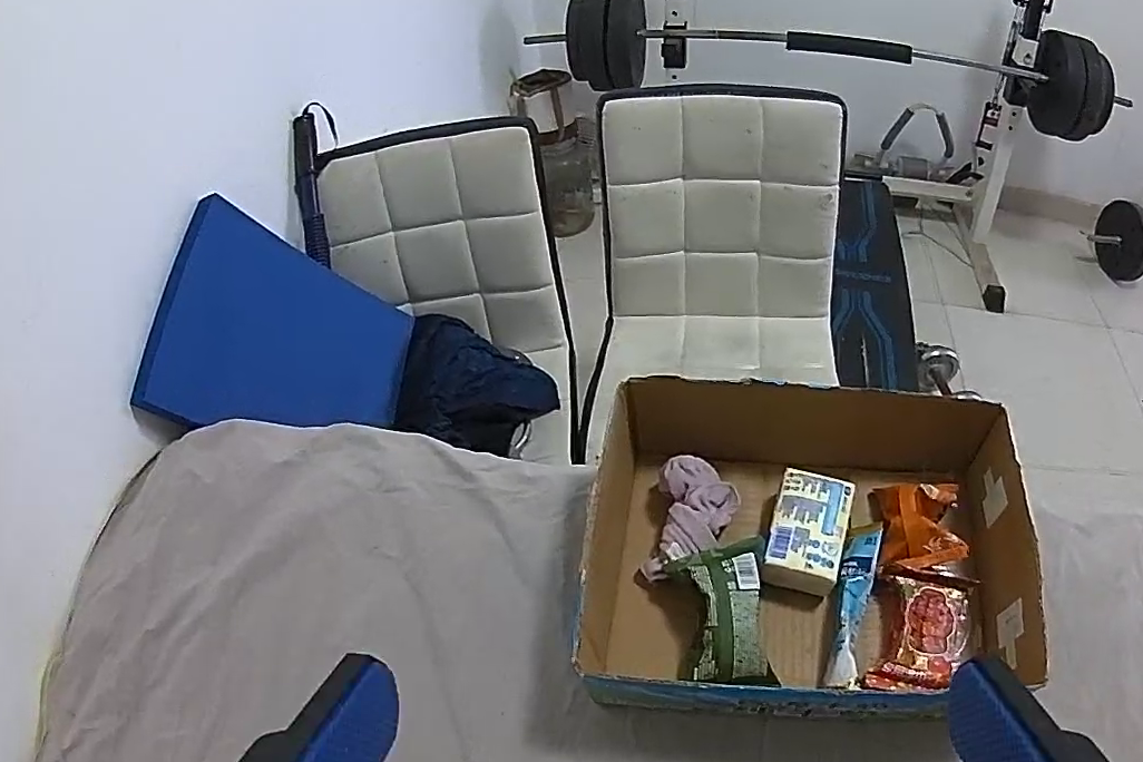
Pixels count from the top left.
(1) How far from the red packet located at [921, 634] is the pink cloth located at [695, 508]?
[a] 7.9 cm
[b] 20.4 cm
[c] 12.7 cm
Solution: [b]
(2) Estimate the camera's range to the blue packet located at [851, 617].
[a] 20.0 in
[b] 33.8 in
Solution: [a]
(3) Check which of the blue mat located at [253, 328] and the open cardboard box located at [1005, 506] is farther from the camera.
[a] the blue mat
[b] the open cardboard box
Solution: [a]
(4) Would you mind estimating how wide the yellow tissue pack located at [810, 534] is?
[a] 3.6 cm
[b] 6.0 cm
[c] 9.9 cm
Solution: [b]
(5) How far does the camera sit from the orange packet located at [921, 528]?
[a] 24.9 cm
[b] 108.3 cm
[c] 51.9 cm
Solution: [c]
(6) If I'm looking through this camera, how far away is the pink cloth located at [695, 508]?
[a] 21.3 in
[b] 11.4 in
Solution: [a]
